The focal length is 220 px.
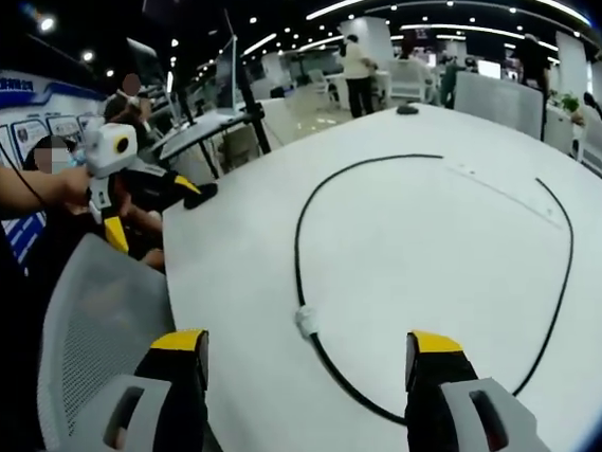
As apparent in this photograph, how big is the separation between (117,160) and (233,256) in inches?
9.02

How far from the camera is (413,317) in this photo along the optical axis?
0.656 ft

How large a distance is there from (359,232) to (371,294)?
0.348 feet

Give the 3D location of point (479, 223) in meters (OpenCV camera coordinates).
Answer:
(0.275, -0.003, 0.264)

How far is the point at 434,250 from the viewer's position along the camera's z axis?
0.26 meters

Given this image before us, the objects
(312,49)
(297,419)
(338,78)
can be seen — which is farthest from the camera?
(312,49)

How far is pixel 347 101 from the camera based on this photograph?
12.290ft

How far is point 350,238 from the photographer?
1.022ft

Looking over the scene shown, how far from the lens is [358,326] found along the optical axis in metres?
0.21

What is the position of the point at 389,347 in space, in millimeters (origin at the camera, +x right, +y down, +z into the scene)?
(87, 118, 183)

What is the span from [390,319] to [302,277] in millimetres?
121

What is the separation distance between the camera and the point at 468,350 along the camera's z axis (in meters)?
0.15

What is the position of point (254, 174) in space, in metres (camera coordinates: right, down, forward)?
(-0.120, -0.135, 0.562)

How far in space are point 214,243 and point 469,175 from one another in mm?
523

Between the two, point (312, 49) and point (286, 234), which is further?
point (312, 49)

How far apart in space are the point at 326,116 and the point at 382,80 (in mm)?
1330

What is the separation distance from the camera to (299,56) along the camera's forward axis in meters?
4.62

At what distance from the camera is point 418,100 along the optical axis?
2255mm

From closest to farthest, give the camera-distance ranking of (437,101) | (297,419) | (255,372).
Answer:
(297,419) → (255,372) → (437,101)

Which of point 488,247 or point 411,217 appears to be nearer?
point 488,247

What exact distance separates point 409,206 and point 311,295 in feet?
0.70

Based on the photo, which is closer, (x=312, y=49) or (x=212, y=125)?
(x=212, y=125)

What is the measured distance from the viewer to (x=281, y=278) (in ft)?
0.93
